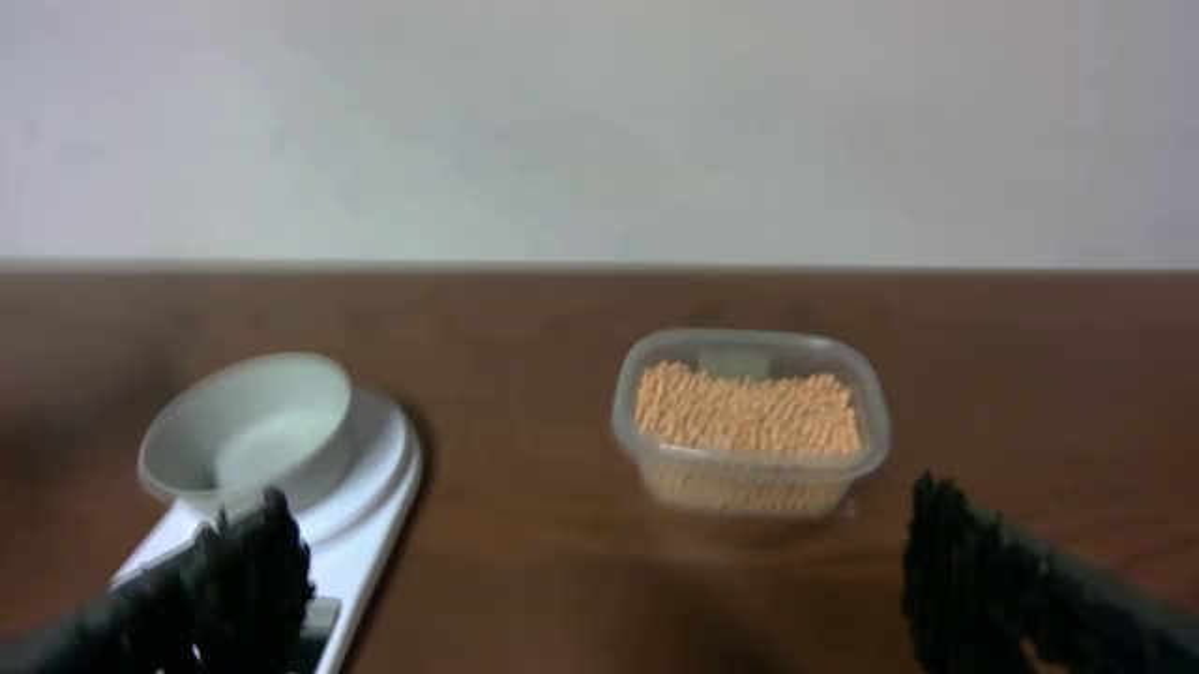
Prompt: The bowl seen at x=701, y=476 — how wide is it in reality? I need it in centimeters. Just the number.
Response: 15.6

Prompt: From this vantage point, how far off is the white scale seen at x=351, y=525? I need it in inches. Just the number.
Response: 14.3

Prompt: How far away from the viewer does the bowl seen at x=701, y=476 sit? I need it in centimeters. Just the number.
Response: 35.6

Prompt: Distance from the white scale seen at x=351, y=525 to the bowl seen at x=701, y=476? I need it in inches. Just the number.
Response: 8.3

